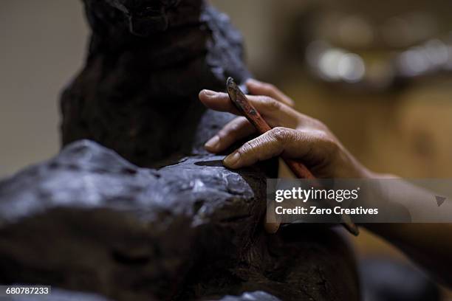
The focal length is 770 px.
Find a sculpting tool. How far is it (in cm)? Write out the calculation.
Pixel: (266, 127)
Endpoints: (226, 83), (357, 234)
Span in the image = √((357 − 226)² + (234 − 83)²) = 200 px
Physical span ≈ 18.5 cm
Depth = focal length × physical span / span in the image = 770 × 18.5 / 200 = 71.2 cm
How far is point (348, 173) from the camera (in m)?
0.791
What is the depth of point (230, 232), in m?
0.647
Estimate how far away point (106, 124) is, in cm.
84.1
